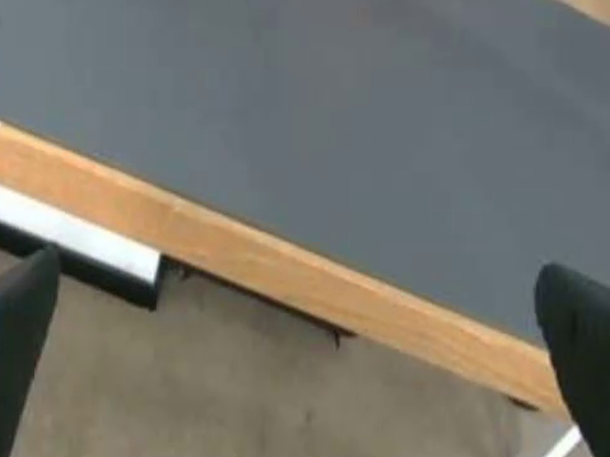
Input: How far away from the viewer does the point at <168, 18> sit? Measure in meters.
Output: Approximately 0.325 m.
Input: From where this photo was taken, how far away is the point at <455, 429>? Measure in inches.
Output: Maybe 52.5 in.
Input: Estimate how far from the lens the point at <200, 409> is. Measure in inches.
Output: It's about 43.9 in away.
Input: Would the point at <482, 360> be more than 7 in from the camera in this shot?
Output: Yes
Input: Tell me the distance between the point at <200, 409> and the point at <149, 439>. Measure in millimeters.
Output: I'd say 110 mm.
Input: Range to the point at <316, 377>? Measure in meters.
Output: Maybe 1.267 m.
